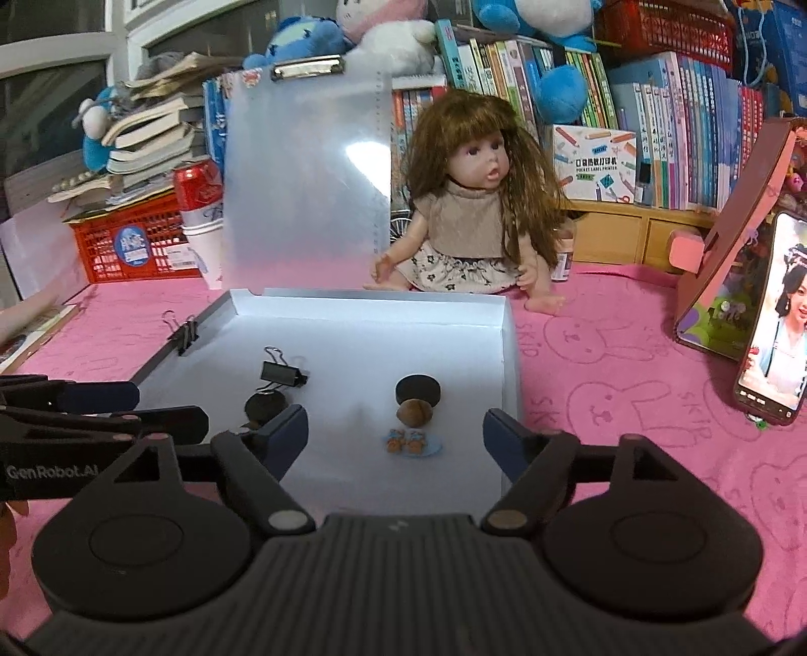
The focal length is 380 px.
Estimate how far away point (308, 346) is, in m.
0.340
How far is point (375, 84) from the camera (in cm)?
40.6
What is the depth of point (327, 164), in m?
0.432
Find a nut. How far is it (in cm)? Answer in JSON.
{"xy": [415, 412], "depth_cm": 24.4}
